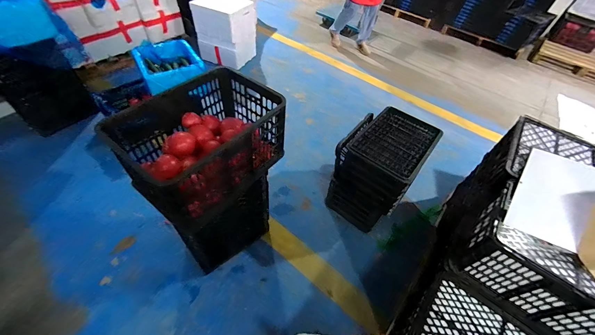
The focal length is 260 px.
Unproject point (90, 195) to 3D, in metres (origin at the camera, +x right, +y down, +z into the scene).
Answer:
(-1.394, 0.188, 1.720)

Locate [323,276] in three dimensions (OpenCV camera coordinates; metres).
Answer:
(0.129, 0.533, 1.256)

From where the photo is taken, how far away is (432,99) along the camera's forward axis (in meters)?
2.541

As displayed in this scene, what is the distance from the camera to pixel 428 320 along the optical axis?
86.6 cm

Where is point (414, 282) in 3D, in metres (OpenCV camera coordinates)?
(0.537, 0.525, 1.172)

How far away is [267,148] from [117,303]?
3.496ft

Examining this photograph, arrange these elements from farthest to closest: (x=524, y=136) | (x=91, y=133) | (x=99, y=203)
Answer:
(x=91, y=133) → (x=99, y=203) → (x=524, y=136)

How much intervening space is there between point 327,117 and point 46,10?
2259mm

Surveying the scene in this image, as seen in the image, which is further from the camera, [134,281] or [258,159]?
[134,281]

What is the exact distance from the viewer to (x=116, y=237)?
143.4cm

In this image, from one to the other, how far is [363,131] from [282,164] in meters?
0.643

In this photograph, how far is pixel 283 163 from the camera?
5.697ft

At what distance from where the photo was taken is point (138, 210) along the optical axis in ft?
5.054

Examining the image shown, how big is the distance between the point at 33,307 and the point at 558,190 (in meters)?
2.208

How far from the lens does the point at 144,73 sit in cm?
182.1

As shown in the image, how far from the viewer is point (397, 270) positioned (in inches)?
54.26

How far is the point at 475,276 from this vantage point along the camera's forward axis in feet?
3.023

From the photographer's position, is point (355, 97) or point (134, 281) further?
point (355, 97)

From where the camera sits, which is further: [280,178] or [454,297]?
[280,178]

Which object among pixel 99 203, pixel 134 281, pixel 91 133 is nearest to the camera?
pixel 134 281

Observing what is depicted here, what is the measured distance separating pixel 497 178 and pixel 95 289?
189.7 cm

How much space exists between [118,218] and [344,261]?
135.0 centimetres

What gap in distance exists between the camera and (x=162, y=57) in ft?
7.043
